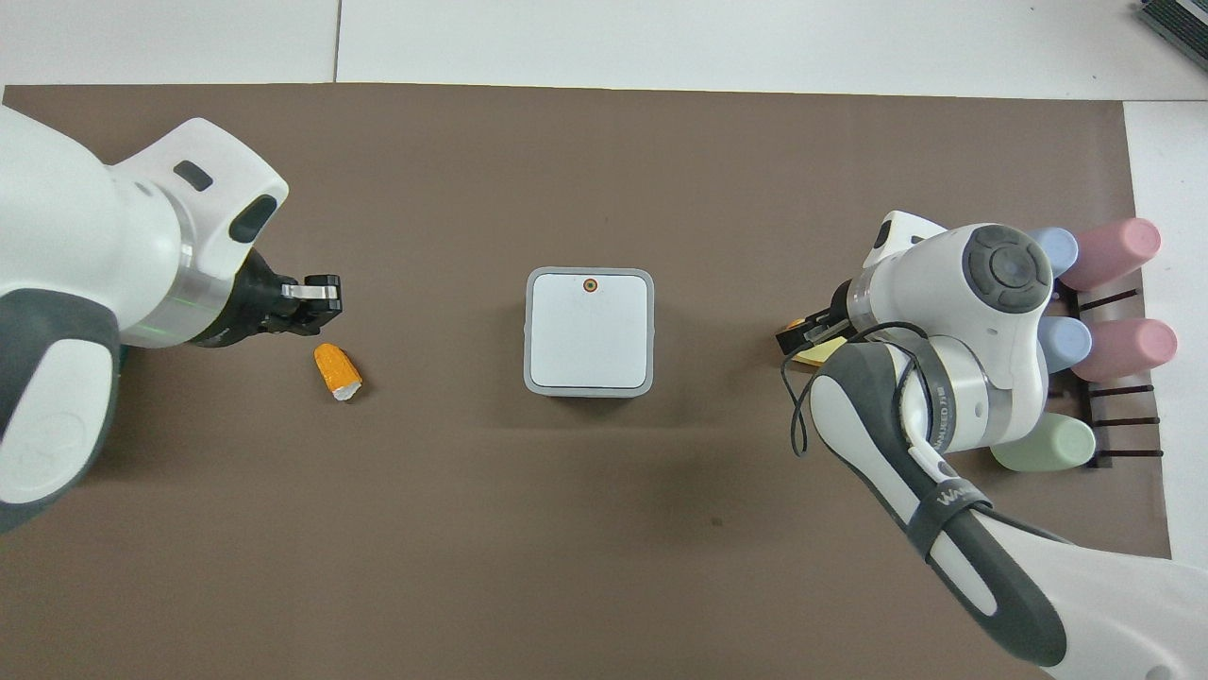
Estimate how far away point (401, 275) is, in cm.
89.0
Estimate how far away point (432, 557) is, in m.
0.84
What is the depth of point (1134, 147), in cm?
92.8
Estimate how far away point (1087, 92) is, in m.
0.94
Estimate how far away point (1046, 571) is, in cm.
39.1
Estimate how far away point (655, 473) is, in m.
0.86
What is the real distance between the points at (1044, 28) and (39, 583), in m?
1.58
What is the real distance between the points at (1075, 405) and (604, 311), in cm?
64.8
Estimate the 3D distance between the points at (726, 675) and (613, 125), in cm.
75.5
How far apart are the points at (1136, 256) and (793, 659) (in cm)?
65.0
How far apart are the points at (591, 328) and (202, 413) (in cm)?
53.6
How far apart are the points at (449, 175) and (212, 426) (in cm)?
46.2
